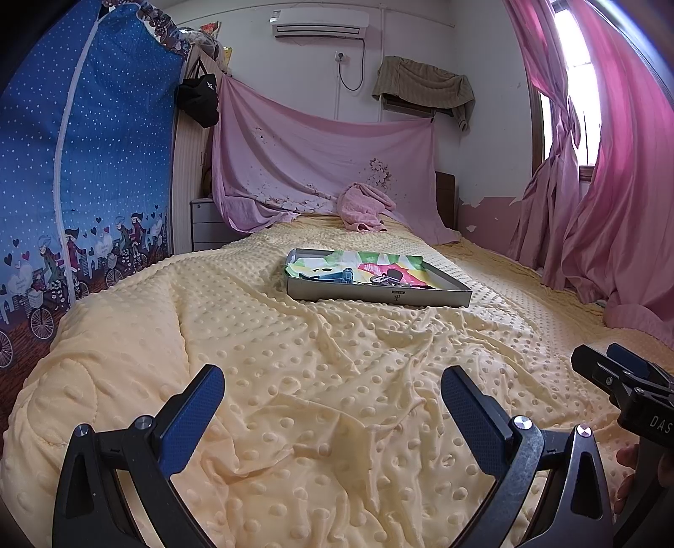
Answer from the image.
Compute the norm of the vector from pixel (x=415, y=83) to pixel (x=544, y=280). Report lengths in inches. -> 67.4
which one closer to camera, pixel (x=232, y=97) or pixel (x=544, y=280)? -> pixel (x=544, y=280)
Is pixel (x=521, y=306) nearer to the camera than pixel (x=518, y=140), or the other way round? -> pixel (x=521, y=306)
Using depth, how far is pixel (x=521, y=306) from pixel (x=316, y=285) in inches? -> 26.3
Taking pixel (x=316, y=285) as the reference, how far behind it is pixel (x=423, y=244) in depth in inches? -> 28.9
